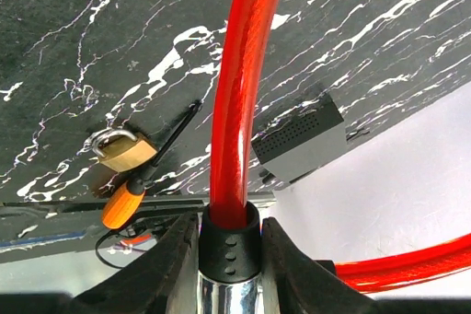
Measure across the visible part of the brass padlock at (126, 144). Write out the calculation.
Actual span: about 3.8 cm
Edge pixels: (97, 159), (144, 136)
Span in pixels = sqrt((144 - 97)^2 + (159 - 136)^2) = 52 px
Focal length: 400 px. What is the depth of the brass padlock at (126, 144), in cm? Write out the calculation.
Depth = focal length * actual span / span in pixels = 400 * 3.8 / 52 = 29.2 cm
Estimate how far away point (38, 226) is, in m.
0.398
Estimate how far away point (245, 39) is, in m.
0.100
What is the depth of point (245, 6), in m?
0.098
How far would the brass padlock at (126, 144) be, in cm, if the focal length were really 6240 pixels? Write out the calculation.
Depth = focal length * actual span / span in pixels = 6240 * 3.8 / 52 = 456.0 cm
